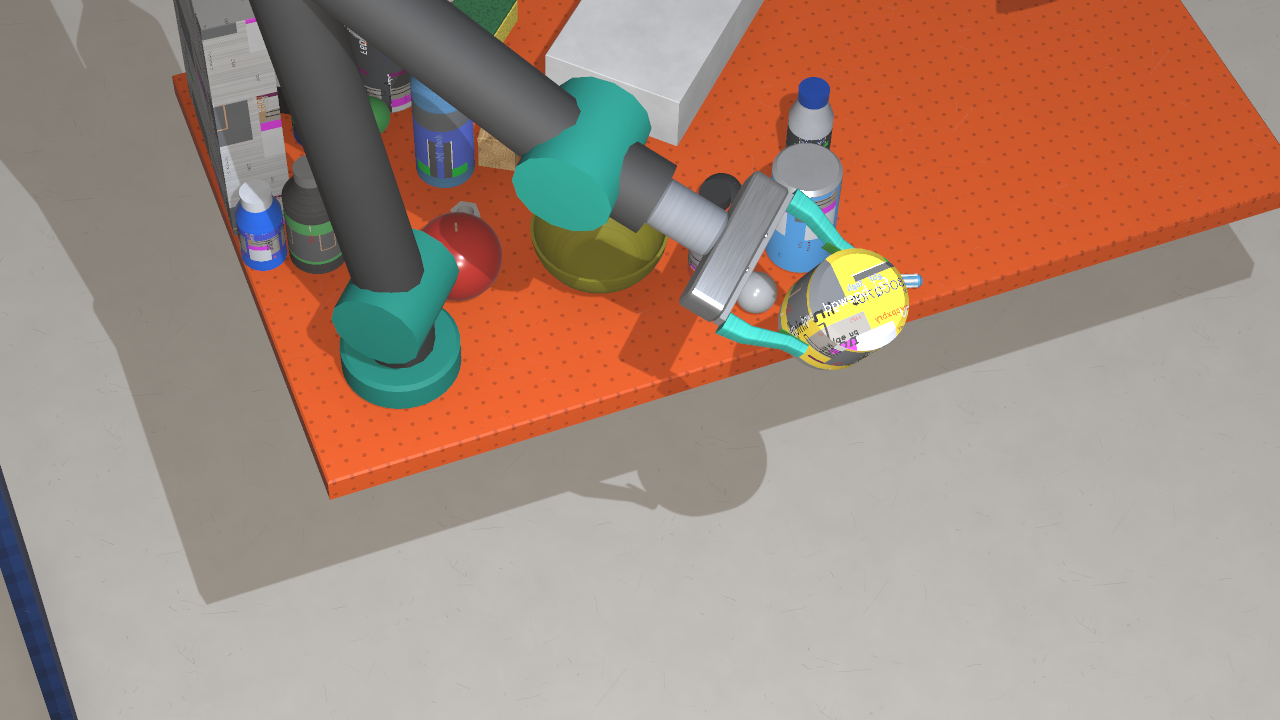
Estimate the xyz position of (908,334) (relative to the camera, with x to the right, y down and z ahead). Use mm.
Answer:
(353, -34, 3487)

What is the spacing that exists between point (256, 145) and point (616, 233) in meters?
0.356

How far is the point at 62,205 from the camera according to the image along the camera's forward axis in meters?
3.583

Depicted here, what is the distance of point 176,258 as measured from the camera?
11.596 ft

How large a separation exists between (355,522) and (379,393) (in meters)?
0.903

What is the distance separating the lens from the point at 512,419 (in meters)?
2.435

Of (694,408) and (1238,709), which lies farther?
(694,408)

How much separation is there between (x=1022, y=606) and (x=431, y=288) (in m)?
1.160

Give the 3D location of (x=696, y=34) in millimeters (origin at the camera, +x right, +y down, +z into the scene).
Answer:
(56, -323, 2632)

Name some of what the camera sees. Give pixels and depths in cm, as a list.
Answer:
- ball (758, 293): 248.3 cm
- can (820, 186): 244.8 cm

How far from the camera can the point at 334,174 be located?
222.0cm

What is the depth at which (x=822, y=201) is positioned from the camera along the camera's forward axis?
2454 mm

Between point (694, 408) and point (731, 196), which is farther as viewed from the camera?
point (694, 408)

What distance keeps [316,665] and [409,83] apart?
2.829 feet

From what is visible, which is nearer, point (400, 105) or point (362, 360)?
point (362, 360)

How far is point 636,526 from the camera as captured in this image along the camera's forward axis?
3.303m

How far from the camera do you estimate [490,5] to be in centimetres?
268.9

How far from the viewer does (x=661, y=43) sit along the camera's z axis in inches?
103.31
